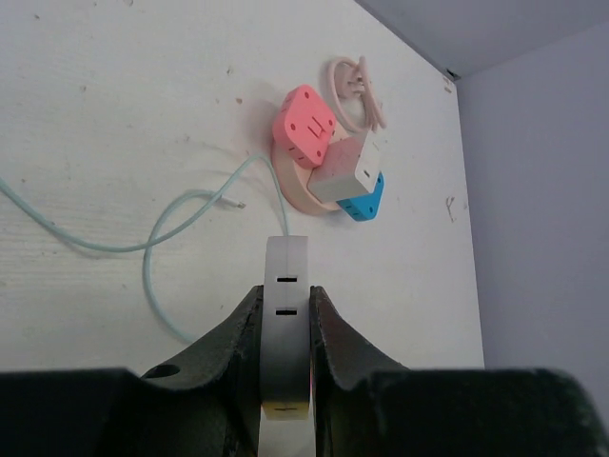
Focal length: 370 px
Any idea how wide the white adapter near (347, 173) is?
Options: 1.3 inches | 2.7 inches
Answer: 2.7 inches
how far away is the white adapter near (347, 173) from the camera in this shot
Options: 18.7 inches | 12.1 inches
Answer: 12.1 inches
